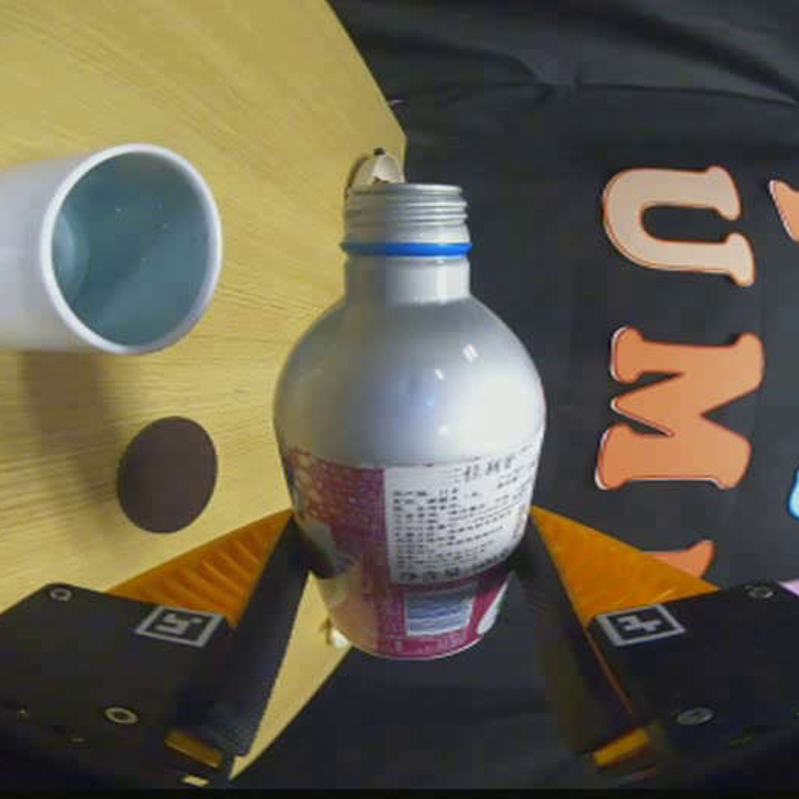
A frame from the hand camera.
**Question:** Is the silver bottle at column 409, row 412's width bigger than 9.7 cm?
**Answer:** no

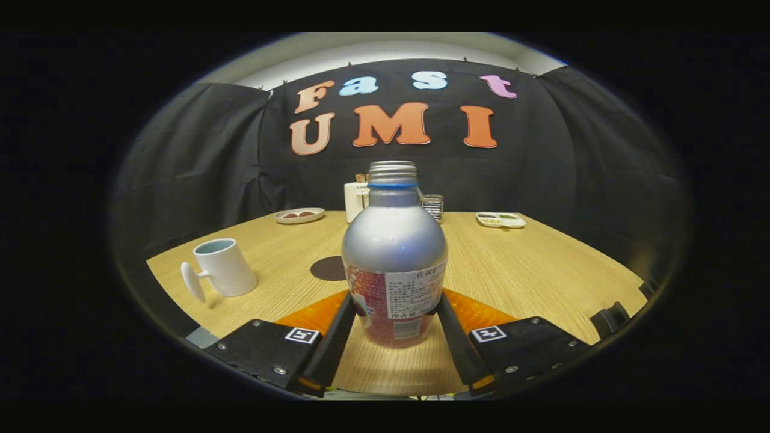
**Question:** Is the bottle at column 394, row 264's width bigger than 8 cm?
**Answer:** no

